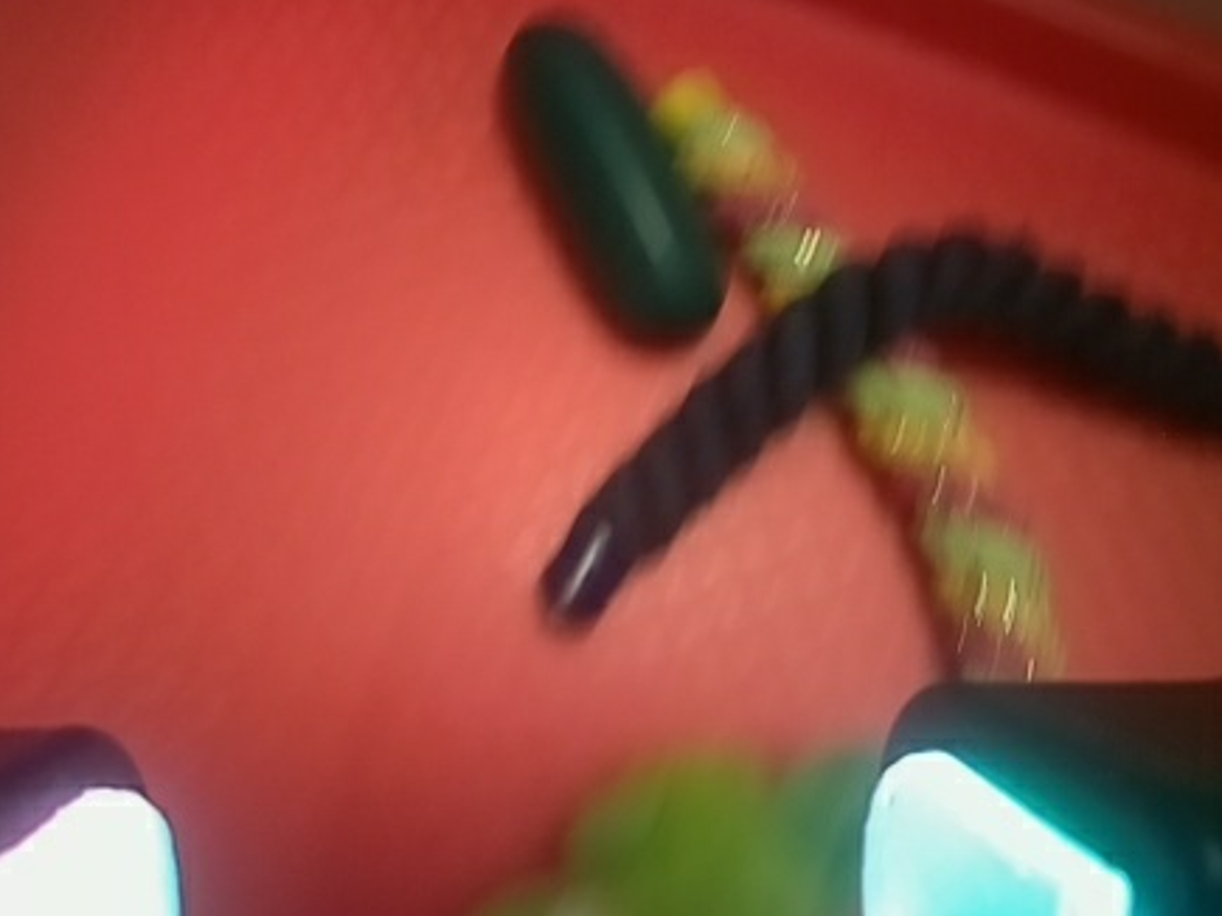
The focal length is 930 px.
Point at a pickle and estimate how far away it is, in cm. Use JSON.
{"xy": [613, 172], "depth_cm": 17.8}
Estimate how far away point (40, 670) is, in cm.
17.4
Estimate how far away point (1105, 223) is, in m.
0.190
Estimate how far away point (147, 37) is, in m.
0.206
